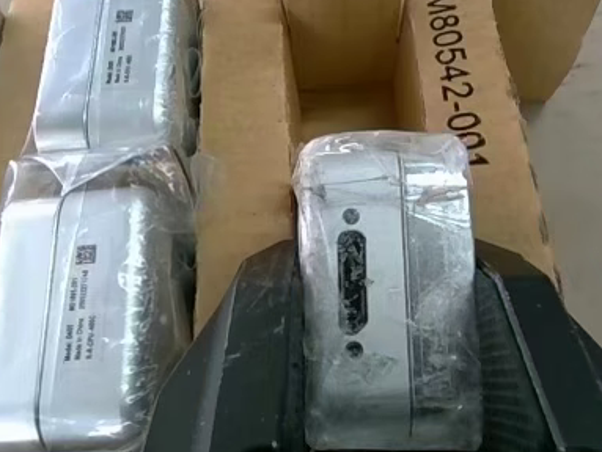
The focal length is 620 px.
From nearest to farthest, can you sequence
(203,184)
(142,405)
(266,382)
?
(266,382) → (142,405) → (203,184)

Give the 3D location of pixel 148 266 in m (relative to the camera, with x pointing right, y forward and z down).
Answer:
(-0.023, 0.094, 0.006)

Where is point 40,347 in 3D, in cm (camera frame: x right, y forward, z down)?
(-3.7, 8.9, 1.7)

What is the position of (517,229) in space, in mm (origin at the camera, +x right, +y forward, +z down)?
(36, 103, 1)

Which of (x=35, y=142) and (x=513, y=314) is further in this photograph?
(x=35, y=142)

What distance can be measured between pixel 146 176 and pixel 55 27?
3.7cm

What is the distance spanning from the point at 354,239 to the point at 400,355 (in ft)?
0.05

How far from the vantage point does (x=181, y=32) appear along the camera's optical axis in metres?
0.12

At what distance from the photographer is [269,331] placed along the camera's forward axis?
0.07m

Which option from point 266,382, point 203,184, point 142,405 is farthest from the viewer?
point 203,184

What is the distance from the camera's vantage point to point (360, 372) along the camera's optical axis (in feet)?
0.25

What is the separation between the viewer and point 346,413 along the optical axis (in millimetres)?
76

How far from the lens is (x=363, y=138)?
0.290 ft

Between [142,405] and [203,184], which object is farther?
[203,184]

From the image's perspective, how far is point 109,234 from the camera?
9.5 cm

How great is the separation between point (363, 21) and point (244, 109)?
0.04 meters

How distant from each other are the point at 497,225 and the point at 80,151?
0.07 metres

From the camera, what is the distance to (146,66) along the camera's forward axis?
4.30 inches

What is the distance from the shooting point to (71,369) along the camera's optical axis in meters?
0.09

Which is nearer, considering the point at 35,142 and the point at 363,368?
the point at 363,368

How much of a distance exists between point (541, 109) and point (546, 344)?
0.323ft

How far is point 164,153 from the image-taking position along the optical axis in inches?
4.06

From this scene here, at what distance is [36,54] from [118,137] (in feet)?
0.12
